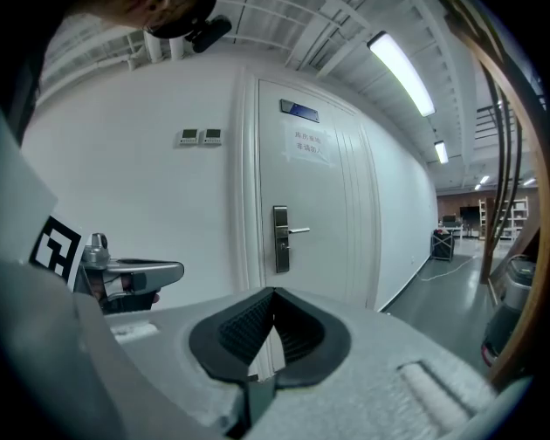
Prompt: What's the z-distance of the point at (x=183, y=142) from the camera?
Response: The depth is 18.3 inches.

Prompt: the depth at the point at (x=307, y=270)?
Response: 26.8 inches.

Prompt: Farther one, the point at (x=250, y=264) or the point at (x=394, y=166)?
Response: Farther: the point at (x=394, y=166)

Prompt: Straight-line distance, the point at (x=329, y=270) to the point at (x=394, y=166)?
Response: Around 56.4 inches, point to point.

Prompt: Estimate the distance from the camera to the point at (x=329, y=270).
Response: Close to 28.8 inches.

Prompt: Work out how far the point at (x=312, y=99) is from the camera's viewpoint.
Response: I'd say 28.9 inches.

